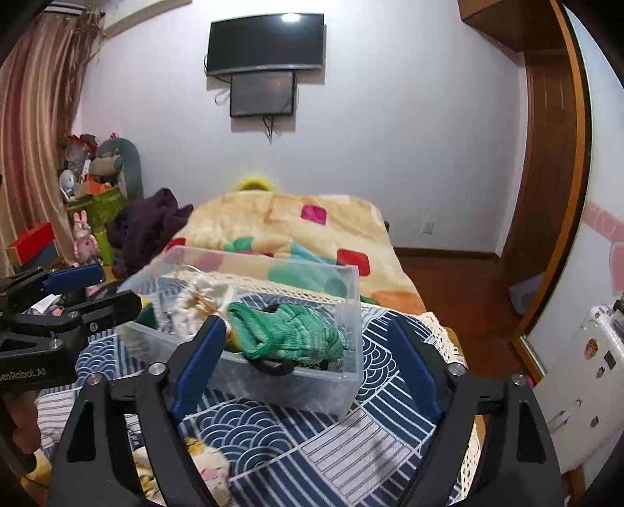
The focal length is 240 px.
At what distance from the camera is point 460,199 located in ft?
4.964

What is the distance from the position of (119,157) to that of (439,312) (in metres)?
2.296

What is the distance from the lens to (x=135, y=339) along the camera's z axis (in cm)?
18.1

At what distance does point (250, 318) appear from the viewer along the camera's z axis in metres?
0.173

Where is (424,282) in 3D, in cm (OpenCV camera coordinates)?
(79.9, 15.6, 147.1)

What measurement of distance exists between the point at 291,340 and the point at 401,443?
13.9 cm

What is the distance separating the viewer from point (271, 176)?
4.833ft

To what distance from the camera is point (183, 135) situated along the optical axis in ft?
4.286

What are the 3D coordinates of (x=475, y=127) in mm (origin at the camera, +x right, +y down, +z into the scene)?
(1235, -959, 1226)

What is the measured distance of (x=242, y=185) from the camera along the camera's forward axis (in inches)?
57.76

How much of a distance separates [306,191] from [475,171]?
129.7 cm

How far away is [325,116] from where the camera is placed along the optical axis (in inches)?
50.35

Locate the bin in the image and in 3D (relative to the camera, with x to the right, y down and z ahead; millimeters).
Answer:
(312, 390), at (6, 99, 164)

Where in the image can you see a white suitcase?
(577, 394)

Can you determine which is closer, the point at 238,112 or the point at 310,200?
the point at 310,200

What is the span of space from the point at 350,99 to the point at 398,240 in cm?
104.1

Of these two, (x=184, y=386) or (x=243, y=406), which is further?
(x=243, y=406)

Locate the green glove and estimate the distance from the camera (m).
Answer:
(289, 332), 0.173 m

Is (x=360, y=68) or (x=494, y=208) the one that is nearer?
(x=360, y=68)

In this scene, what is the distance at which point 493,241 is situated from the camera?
1.679 meters
